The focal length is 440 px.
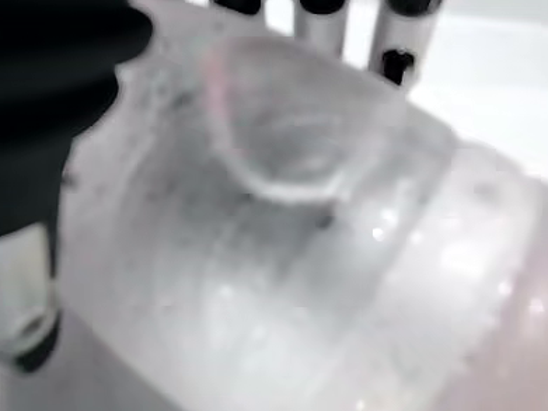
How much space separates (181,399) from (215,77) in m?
0.07

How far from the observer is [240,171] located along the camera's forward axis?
0.307 ft

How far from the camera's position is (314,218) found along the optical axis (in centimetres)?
9.0

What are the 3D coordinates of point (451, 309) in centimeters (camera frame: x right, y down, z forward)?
(3.4, 2.0, 8.8)

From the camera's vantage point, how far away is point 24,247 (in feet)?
0.22

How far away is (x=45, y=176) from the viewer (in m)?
0.06

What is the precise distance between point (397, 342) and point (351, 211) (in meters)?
0.03

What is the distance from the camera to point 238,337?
0.09 m

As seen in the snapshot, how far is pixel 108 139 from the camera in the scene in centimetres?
9.7

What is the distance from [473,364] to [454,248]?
0.02 m

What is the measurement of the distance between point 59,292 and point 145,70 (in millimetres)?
56

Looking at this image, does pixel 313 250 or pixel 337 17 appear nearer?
pixel 313 250

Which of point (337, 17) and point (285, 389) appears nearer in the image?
point (285, 389)

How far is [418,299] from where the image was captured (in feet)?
0.29

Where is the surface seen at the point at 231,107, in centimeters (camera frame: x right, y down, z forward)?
(-0.9, -2.2, 9.8)

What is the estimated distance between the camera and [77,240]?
9.7 cm
